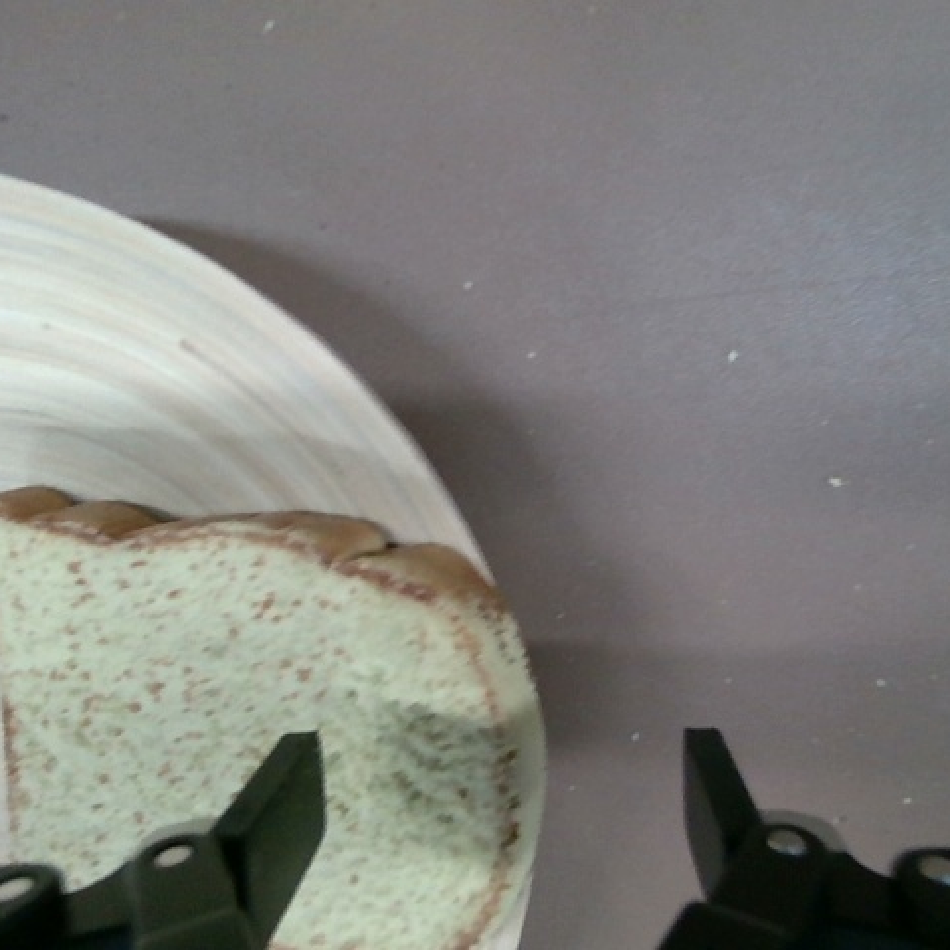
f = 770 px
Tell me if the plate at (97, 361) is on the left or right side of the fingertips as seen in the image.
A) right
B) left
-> B)
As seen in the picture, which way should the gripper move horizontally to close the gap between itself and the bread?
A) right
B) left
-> B)
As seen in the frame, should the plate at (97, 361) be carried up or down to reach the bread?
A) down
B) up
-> A)
